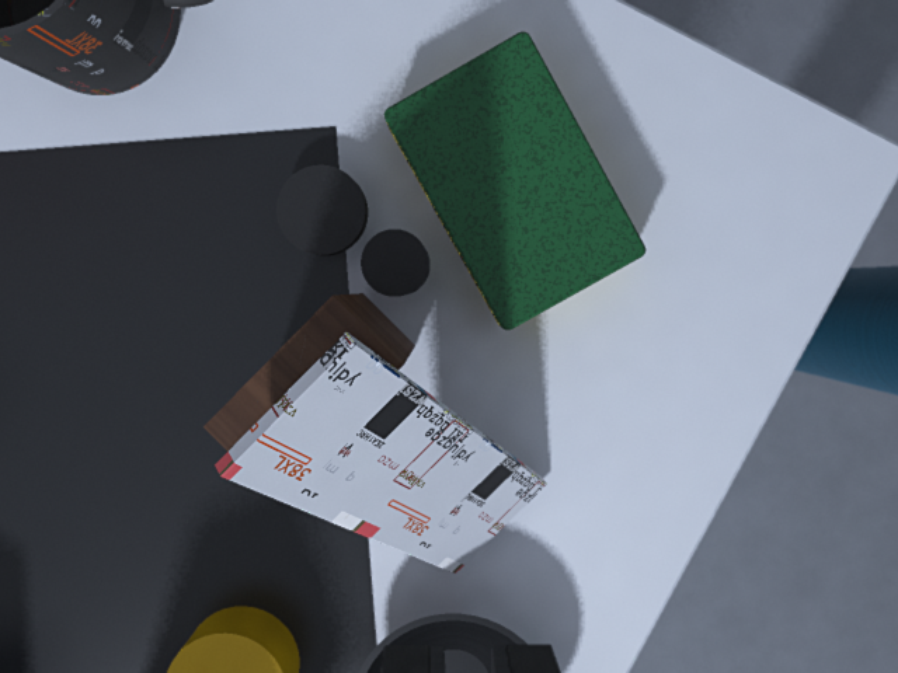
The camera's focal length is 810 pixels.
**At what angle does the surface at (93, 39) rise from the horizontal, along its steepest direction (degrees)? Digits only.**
89

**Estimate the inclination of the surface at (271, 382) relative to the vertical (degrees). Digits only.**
90

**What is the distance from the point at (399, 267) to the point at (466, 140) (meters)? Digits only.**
0.055

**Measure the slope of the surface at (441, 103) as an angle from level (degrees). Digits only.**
0

